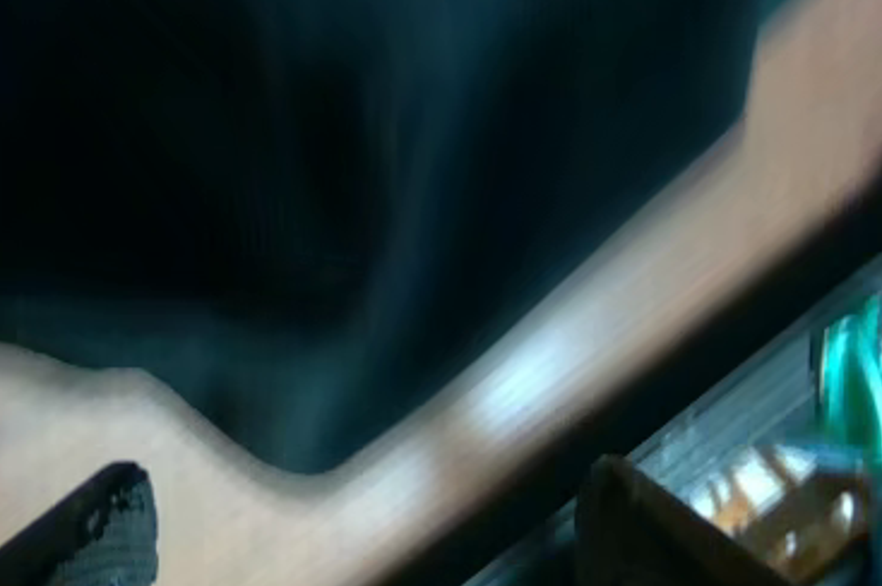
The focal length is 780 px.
Q: What distance is the fabric at (205, 78) from the robot's fingertips, in inches?
A: 2.2 inches
